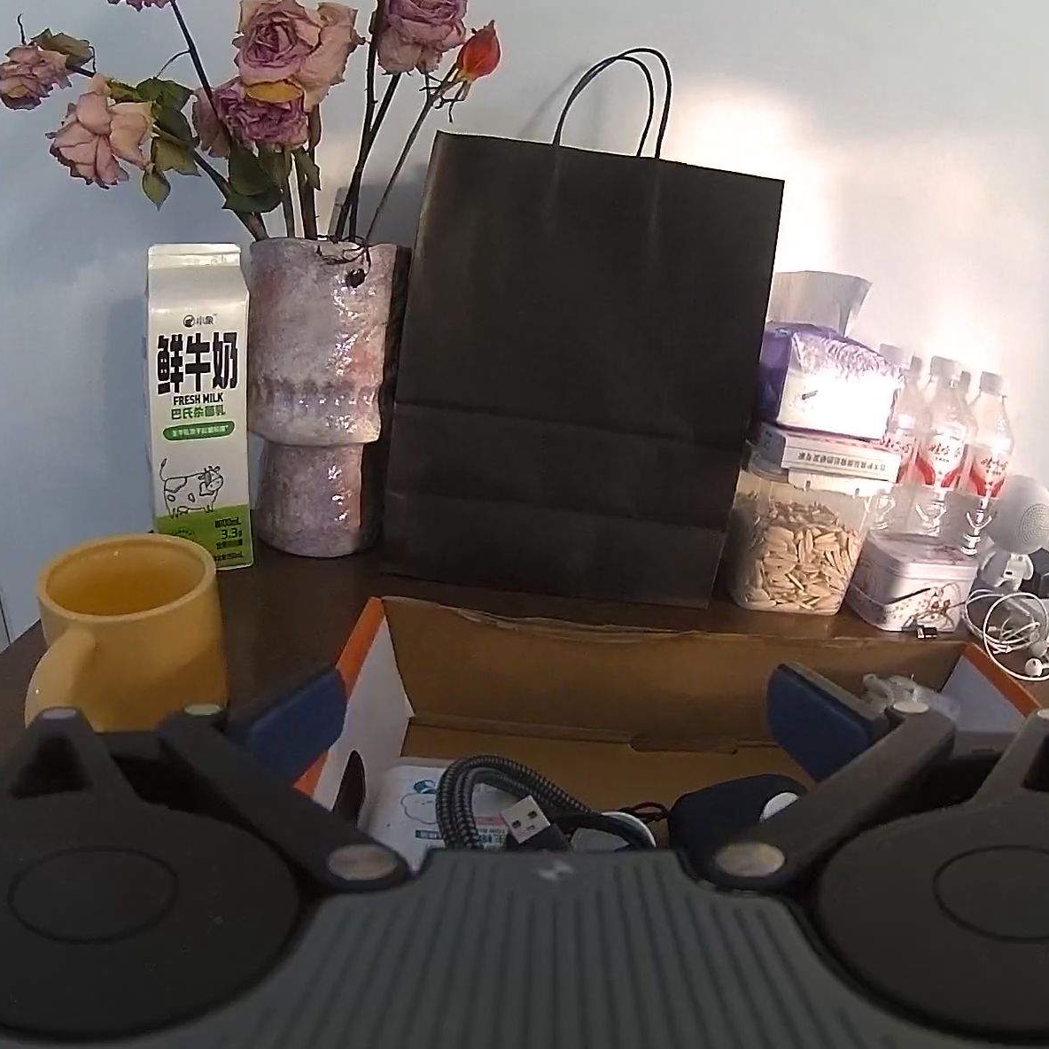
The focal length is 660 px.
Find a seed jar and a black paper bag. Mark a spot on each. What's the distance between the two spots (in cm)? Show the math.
Seed jar: pixel (793, 544), depth ≈ 48.7 cm
Black paper bag: pixel (580, 376), depth ≈ 45.7 cm
Gap across the image ≈ 20.4 cm
Depth gap = 48.7 - 45.7 = 3.0 cm
Straight-line distance = √(gap across the image² + depth gap²) = √(20.4² + 3.0²) = 20.6 cm
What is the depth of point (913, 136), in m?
0.49
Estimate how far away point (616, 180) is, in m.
0.42
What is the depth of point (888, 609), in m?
0.49
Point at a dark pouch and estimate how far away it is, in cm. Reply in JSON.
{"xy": [731, 802], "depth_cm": 25.4}
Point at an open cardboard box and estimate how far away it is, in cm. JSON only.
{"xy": [650, 683], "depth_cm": 31.9}
